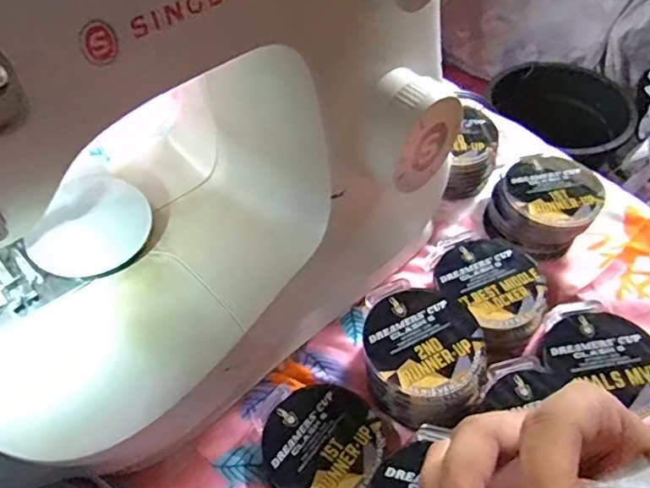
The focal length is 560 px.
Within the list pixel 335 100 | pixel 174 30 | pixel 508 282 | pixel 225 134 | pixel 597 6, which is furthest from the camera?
pixel 597 6

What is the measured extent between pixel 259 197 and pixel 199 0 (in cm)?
14.4

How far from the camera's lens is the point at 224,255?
1.106 ft

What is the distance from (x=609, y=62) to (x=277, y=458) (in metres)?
1.377

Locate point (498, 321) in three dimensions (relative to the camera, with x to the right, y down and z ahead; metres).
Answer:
(0.114, 0.052, 0.365)

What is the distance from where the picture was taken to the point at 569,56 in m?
1.461

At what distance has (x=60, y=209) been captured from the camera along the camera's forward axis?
0.347 meters

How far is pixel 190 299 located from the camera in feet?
1.050

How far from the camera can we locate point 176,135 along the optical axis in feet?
1.279

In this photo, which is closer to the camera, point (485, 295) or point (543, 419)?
point (543, 419)

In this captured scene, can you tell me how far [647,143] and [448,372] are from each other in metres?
0.811

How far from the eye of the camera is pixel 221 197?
365 millimetres

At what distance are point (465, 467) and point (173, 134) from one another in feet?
0.992

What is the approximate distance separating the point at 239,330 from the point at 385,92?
0.160m

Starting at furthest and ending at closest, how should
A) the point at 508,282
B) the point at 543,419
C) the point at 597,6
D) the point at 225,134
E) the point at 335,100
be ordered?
the point at 597,6
the point at 508,282
the point at 225,134
the point at 335,100
the point at 543,419

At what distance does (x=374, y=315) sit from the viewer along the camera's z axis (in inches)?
13.98

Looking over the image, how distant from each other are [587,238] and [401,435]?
23.7 centimetres

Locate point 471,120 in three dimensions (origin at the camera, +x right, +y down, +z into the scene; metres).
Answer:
(0.124, -0.104, 0.485)

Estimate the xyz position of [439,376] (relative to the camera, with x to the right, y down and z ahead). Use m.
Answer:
(0.069, 0.080, 0.330)

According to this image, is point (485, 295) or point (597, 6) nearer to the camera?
point (485, 295)

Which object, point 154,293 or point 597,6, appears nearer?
point 154,293

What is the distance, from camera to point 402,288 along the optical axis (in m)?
0.374

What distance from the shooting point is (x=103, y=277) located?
32.4 centimetres
